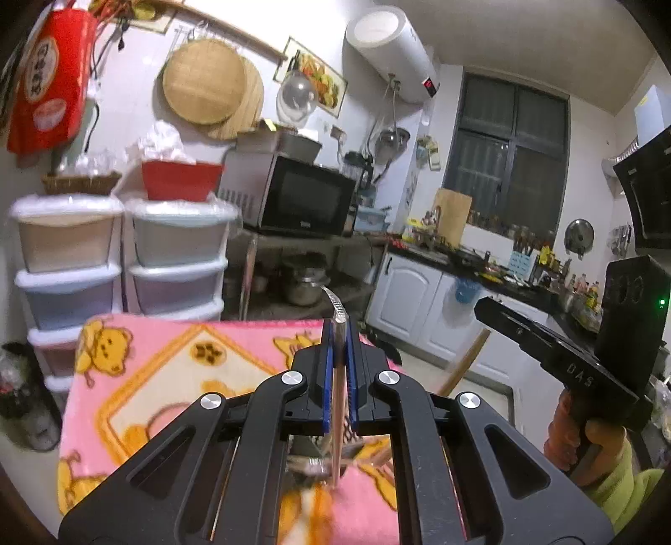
Input: Is it more than 150 cm from the camera to point 474,214? (Y/N)
Output: Y
Input: Is it more than 140 cm from the camera to point 343,268? (Y/N)
Output: Y
Input: Is it more than 280 cm from the camera to point 518,128? (Y/N)
Output: N
Input: Is it more than 81 cm from the camera to point 153,343? (Y/N)
Output: N
